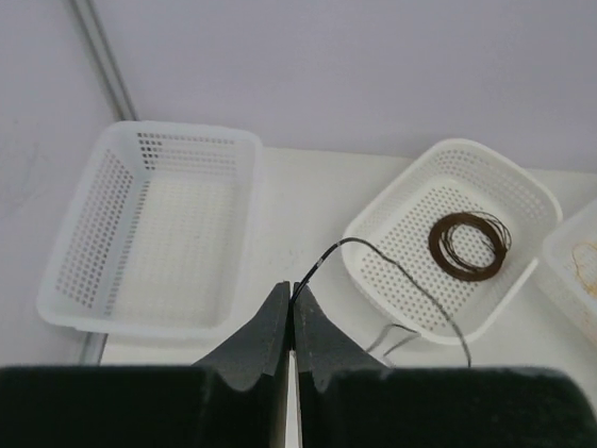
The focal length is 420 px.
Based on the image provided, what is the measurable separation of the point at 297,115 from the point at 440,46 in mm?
256

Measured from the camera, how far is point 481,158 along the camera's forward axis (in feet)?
2.417

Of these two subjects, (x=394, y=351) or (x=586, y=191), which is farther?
(x=586, y=191)

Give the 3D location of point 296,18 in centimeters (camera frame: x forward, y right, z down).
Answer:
(59.1, -0.3, -28.6)

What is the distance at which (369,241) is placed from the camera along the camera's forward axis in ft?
2.334

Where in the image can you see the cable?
[386,259]

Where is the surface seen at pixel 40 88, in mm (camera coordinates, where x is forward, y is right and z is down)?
(527, -325, -170)

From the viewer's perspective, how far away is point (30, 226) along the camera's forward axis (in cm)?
52.2

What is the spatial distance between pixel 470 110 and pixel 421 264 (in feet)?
0.902

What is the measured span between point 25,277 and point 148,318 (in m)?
0.180

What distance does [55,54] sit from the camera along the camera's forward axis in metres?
0.553

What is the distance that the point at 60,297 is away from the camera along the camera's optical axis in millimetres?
555

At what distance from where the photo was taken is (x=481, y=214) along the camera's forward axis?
75.2 centimetres

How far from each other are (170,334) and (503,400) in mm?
531

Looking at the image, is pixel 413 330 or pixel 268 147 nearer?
pixel 413 330

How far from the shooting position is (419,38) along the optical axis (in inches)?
23.87

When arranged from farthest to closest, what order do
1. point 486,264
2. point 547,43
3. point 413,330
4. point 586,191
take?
point 586,191 → point 486,264 → point 547,43 → point 413,330

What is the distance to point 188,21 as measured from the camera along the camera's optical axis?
1.985 feet
